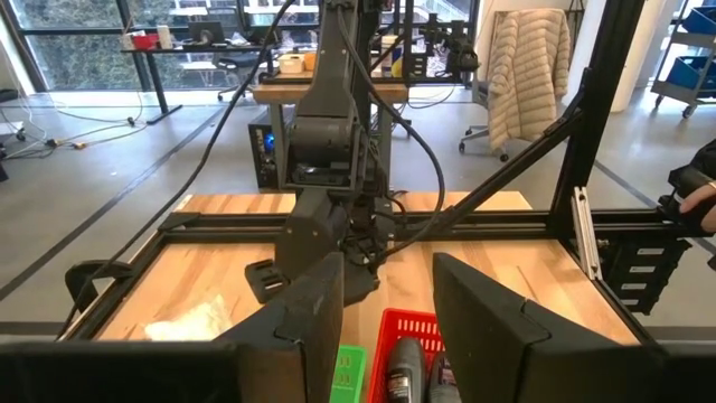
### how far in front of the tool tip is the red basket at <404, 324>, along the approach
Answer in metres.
0.272

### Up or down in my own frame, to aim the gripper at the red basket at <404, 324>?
down

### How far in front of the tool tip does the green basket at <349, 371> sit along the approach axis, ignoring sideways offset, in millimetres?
204

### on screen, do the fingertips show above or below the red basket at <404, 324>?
above

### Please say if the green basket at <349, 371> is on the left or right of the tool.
left

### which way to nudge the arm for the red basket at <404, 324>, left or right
right

